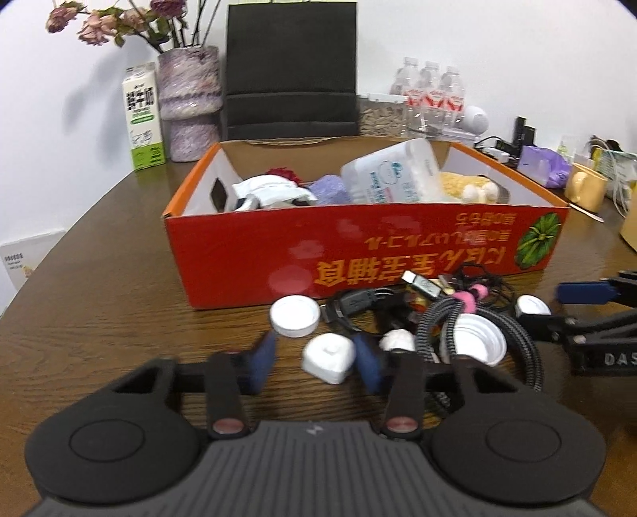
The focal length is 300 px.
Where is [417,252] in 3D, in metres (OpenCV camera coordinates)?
(0.068, -0.009, 0.194)

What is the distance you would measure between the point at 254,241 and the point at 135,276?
0.471 ft

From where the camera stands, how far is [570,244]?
28.9 centimetres

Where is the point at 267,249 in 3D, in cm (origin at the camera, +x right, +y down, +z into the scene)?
(-2.9, -0.9, 17.4)

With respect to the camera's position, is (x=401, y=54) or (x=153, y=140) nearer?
(x=153, y=140)

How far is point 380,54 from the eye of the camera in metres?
0.573

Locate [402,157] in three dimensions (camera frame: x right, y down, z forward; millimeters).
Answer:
(73, -92, 234)

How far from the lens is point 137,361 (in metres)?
0.159

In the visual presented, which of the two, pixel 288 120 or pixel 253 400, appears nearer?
pixel 253 400

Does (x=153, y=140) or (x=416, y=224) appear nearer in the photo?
(x=416, y=224)

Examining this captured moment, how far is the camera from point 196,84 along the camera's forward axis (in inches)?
18.08

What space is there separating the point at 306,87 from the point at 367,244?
47.2cm

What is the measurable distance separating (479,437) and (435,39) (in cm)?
83.8

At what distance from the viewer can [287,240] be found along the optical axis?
0.565ft

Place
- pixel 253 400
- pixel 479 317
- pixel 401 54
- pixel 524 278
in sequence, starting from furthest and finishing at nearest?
pixel 401 54 → pixel 524 278 → pixel 479 317 → pixel 253 400

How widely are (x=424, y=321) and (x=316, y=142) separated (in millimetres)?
287

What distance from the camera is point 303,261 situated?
183mm

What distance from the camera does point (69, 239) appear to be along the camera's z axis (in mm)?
293

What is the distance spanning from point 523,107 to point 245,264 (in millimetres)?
985

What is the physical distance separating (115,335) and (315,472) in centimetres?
19.5

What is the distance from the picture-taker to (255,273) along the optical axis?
18.4 cm

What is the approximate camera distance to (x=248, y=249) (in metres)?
0.172

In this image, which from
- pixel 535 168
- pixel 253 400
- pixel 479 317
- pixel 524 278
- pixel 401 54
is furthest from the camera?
pixel 401 54
